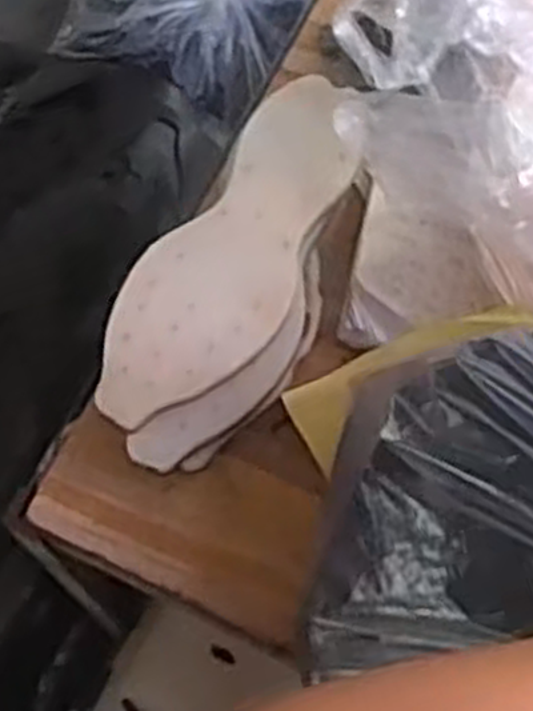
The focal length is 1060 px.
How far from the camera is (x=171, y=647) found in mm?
1081

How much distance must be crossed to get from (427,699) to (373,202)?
1.513 feet

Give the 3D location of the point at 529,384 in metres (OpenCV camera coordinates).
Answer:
(0.141, 0.015, 0.575)

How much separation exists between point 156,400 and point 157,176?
0.530 meters

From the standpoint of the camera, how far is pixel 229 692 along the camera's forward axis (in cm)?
106.0

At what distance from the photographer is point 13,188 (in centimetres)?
112.2

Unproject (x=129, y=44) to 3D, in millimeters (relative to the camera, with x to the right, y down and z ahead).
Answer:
(-175, -396, 1317)

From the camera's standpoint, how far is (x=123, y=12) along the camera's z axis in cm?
134.3

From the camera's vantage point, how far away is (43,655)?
1098 mm

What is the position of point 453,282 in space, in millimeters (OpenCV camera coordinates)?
(136, -54, 769)

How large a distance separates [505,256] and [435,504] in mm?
203

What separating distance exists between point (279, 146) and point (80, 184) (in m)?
0.453

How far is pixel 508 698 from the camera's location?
393 mm

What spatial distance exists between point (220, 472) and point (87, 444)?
9.6 centimetres

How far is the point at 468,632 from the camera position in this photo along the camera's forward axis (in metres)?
0.532

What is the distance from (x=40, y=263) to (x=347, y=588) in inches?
24.81

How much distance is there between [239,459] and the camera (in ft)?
2.397

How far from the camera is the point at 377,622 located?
1.859ft
